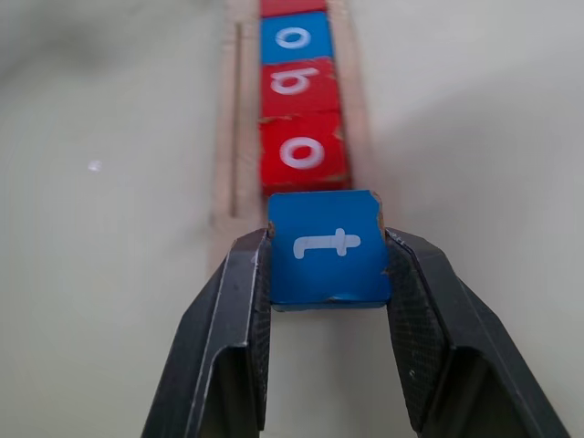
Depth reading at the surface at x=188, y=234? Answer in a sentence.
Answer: The surface at x=188, y=234 is at a depth of 12.7 centimeters.
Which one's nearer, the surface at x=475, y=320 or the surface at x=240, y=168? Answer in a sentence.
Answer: Of the surface at x=475, y=320 and the surface at x=240, y=168, the one in front from the camera's view is the surface at x=475, y=320.
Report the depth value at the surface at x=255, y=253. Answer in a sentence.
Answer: Seen from the camera, the surface at x=255, y=253 lies at a depth of 8.0 centimeters.
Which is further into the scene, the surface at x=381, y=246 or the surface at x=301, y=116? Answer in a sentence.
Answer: Of the surface at x=381, y=246 and the surface at x=301, y=116, the more distant from the viewpoint is the surface at x=301, y=116.
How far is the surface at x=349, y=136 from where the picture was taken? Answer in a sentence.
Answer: The estimated depth of the surface at x=349, y=136 from the camera is 13.6 centimeters.
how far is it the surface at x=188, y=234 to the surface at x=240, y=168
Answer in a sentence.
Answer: The distance separating the surface at x=188, y=234 and the surface at x=240, y=168 is roughly 3.1 centimeters.
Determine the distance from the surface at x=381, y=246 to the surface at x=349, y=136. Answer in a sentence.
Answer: A straight line from the surface at x=381, y=246 to the surface at x=349, y=136 would be 5.9 centimeters long.
